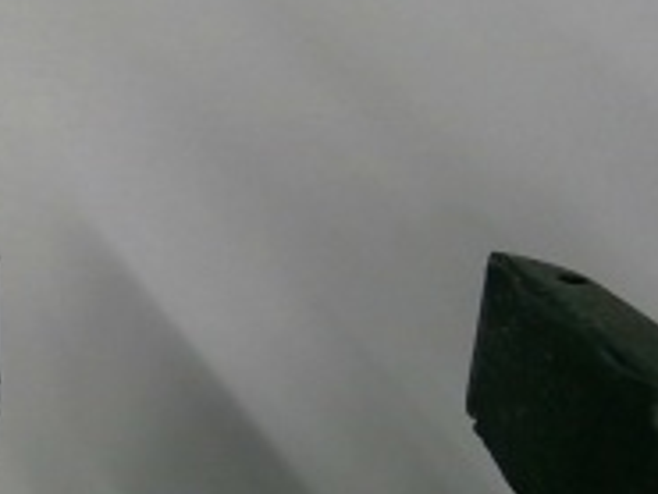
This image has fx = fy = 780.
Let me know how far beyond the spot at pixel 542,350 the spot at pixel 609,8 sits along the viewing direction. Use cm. The camera's distance to the spot at pixel 609,8 is greater than its distance to the spot at pixel 542,350 by 6.2 cm.
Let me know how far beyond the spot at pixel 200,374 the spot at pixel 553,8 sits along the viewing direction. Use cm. The camera's distance to the spot at pixel 553,8 is greater than its distance to the spot at pixel 200,374 by 2.5 cm.
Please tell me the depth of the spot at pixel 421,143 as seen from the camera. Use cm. The camera sees the spot at pixel 421,143 at a depth of 14.0 cm.
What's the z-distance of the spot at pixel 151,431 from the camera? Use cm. The camera sees the spot at pixel 151,431 at a depth of 12.1 cm.
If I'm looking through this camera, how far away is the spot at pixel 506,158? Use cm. From the lens, the spot at pixel 506,158 is about 14.0 cm away.
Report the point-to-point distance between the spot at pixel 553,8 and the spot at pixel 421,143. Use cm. The straight-line distance between the spot at pixel 553,8 and the spot at pixel 421,143 is 3.6 cm.
